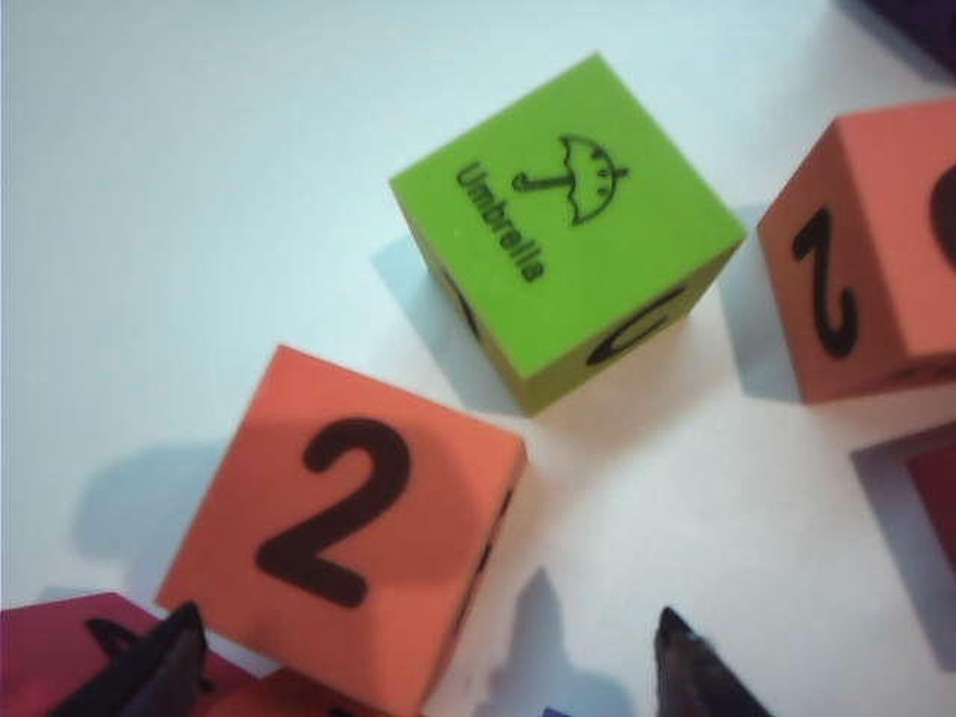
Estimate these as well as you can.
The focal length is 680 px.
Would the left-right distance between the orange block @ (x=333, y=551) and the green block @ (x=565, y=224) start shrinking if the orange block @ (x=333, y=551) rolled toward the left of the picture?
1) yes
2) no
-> 2) no
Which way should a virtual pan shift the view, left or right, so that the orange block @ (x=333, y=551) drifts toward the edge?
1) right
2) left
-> 1) right
